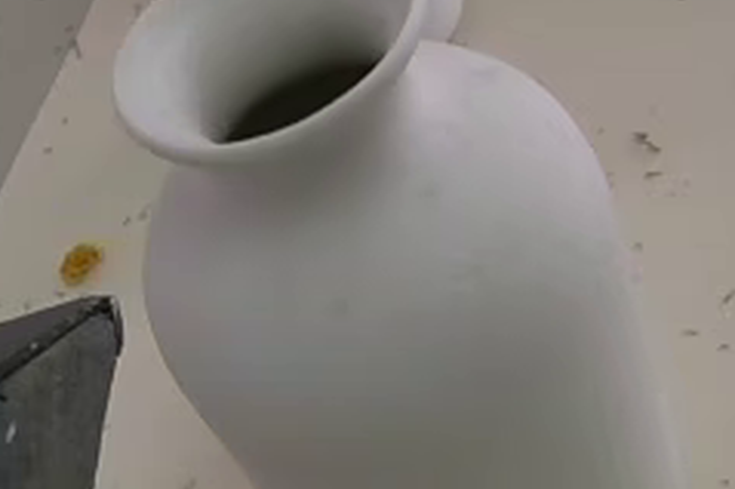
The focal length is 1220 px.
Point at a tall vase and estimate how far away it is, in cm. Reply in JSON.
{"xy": [392, 309], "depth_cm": 16.8}
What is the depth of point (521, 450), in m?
0.19
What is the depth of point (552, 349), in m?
0.19
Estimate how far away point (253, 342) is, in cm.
17.0
